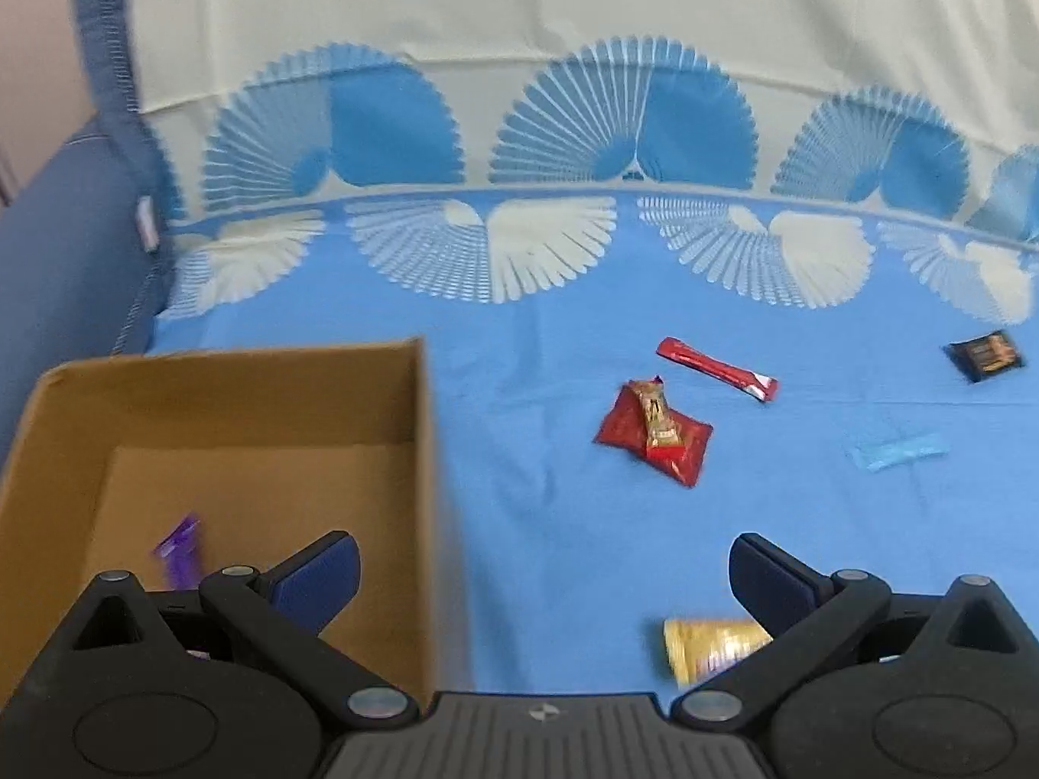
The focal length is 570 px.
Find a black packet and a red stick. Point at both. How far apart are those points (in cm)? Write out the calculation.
Black packet: pixel (986, 355), depth ≈ 46.1 cm
Red stick: pixel (719, 371), depth ≈ 44.6 cm
Offset across the image ≈ 31.8 cm
Depth offset = 46.1 − 44.6 = 1.5 cm
Total distance = √(offset across the image² + depth offset²) = √(31.8² + 1.5²) = 31.8 cm
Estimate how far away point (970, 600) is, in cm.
7.4
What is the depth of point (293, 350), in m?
0.293
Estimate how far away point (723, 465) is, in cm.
40.4
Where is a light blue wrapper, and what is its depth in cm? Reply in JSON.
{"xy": [898, 451], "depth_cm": 41.3}
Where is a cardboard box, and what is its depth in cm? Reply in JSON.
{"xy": [424, 470], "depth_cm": 25.4}
